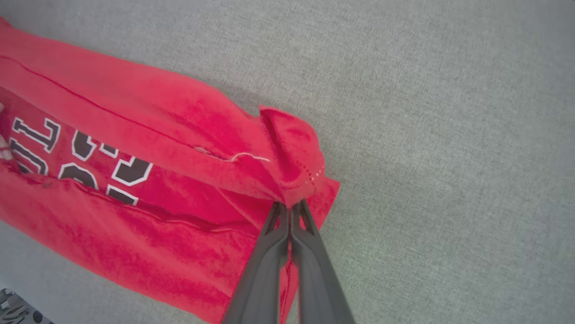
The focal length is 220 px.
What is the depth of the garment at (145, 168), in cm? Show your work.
True span: about 16.6 cm
Edges: (106, 277), (179, 75)
Span in pixels = sqrt((179 - 106)^2 + (277 - 75)^2) = 215 px
Distance from the camera = focal length * true span / span in pixels = 220 * 16.6 / 215 = 17.0 cm
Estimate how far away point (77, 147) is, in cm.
18.5
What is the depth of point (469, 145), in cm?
16.7
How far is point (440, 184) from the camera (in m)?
0.164
